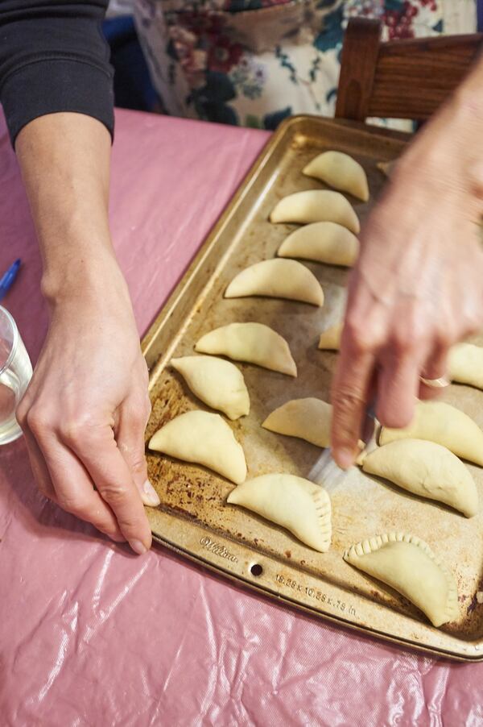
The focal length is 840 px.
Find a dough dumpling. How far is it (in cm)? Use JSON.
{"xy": [409, 572], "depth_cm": 55.6}
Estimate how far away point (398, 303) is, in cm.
48.6
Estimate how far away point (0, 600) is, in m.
0.581
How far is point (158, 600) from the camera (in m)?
0.581
